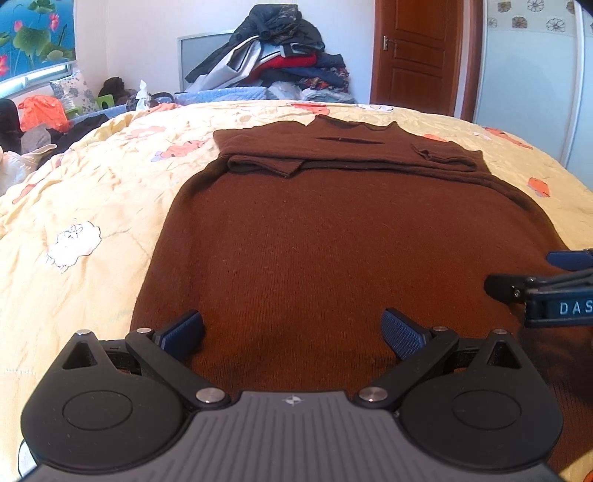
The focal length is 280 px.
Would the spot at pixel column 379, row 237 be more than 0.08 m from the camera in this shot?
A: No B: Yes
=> B: Yes
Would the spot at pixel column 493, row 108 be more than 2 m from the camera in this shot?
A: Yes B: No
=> B: No
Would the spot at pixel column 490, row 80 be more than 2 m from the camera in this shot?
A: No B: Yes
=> A: No
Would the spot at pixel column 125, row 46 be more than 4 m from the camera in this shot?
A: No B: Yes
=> A: No
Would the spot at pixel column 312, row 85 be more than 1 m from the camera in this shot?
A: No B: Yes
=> B: Yes
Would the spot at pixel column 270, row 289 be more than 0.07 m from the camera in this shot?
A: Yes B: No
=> A: Yes
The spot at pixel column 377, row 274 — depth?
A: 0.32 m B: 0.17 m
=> B: 0.17 m
